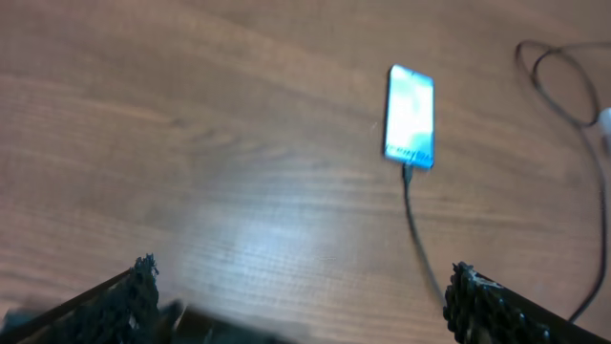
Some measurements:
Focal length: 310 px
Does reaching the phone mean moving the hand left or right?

right

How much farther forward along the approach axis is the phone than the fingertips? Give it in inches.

14.7 inches

